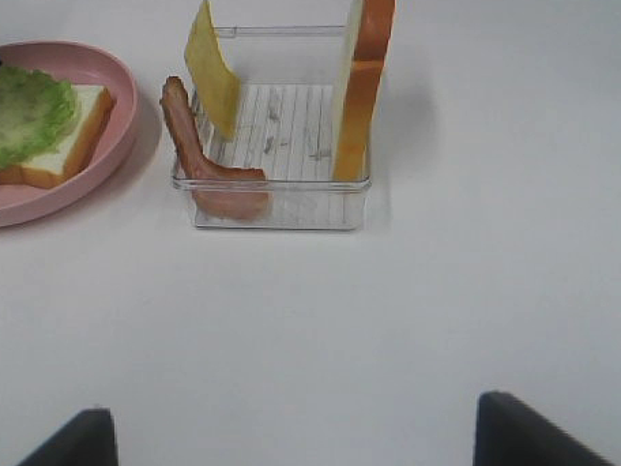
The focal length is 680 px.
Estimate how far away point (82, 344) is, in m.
0.425
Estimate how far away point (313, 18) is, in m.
0.650
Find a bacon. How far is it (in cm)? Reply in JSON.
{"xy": [244, 206], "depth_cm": 46.3}
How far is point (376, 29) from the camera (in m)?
0.410
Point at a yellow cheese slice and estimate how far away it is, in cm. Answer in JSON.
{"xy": [217, 83], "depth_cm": 53.2}
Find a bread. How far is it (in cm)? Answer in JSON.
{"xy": [371, 15], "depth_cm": 41.0}
